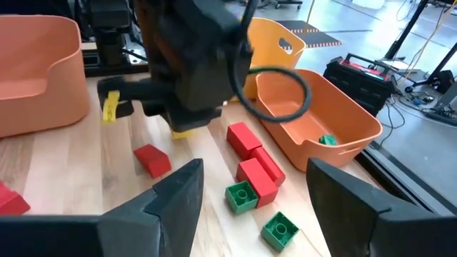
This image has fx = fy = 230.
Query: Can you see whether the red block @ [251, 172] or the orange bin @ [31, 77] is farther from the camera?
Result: the orange bin
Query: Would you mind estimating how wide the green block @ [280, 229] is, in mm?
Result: about 37 mm
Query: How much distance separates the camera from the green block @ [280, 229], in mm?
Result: about 282 mm
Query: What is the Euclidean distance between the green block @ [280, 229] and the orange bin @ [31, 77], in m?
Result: about 0.537 m
